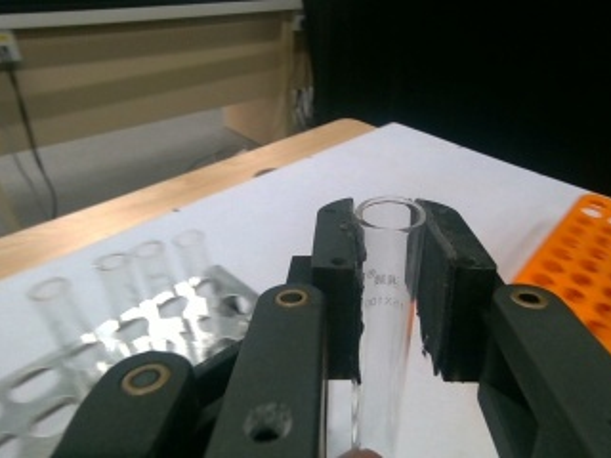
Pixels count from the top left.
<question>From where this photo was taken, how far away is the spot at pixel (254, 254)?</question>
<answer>Roughly 0.401 m</answer>
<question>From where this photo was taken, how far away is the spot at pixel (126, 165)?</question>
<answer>Roughly 2.074 m</answer>
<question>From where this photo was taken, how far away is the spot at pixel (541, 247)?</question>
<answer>Roughly 0.329 m</answer>
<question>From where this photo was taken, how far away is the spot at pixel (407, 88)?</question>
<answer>Roughly 1.410 m</answer>
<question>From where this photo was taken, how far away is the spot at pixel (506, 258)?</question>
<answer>Roughly 0.390 m</answer>
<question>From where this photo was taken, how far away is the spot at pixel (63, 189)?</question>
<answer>Roughly 1.878 m</answer>
